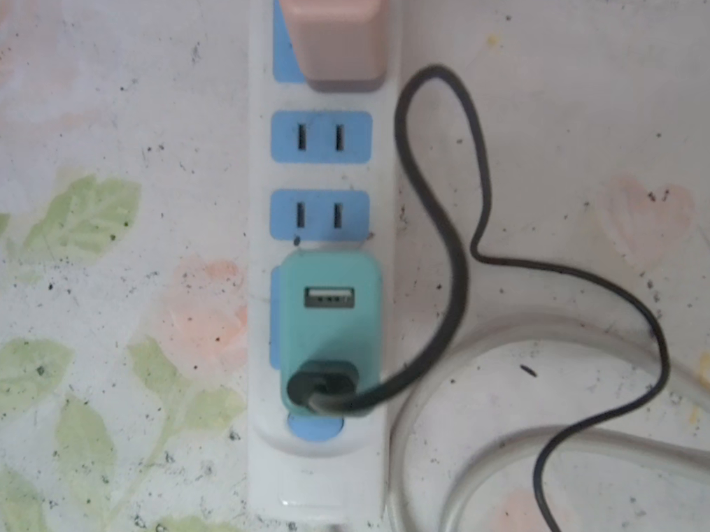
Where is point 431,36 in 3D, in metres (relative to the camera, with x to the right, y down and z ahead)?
(0.029, -0.080, 0.195)

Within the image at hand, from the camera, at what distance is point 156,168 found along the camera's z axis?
197 mm

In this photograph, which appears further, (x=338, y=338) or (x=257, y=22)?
(x=257, y=22)

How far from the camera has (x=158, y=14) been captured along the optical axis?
0.200 meters

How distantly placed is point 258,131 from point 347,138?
0.030 meters

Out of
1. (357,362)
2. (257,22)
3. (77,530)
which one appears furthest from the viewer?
(77,530)

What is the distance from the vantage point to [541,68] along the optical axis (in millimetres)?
193

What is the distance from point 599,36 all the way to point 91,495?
0.269 meters

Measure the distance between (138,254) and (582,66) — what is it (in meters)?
0.187

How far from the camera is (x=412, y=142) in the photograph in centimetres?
19.3

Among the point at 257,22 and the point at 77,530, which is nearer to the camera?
the point at 257,22

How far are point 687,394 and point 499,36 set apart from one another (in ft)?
0.487

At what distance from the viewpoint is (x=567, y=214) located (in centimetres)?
19.0

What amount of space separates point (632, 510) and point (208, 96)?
233mm

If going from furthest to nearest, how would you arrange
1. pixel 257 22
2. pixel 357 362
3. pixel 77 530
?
pixel 77 530, pixel 257 22, pixel 357 362

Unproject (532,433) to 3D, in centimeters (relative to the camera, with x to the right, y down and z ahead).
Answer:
(7.3, 6.5, 18.5)

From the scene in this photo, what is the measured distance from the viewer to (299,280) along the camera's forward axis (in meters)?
0.117

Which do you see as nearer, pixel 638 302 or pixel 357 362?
pixel 357 362

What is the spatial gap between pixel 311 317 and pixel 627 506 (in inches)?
6.33

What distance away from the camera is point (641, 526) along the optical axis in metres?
0.181

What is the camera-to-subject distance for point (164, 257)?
19.5 cm

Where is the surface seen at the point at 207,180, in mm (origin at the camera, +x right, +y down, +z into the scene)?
(-60, -30, 196)

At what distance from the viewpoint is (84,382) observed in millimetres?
193
